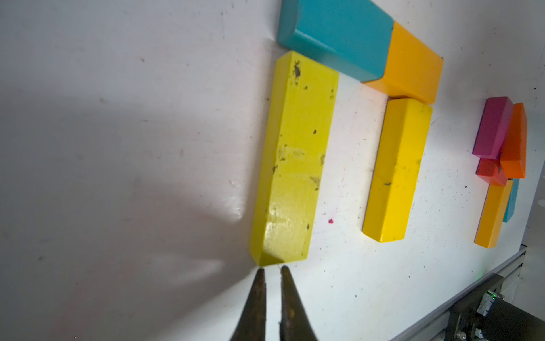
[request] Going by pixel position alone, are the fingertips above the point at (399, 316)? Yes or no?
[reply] yes
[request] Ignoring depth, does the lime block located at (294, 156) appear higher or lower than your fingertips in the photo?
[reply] higher
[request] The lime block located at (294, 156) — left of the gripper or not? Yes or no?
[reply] no
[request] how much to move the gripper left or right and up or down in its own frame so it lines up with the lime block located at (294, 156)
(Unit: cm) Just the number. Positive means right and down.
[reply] 1.0, -5.3
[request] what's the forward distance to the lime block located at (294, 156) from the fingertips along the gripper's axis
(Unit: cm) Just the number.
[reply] 1.6
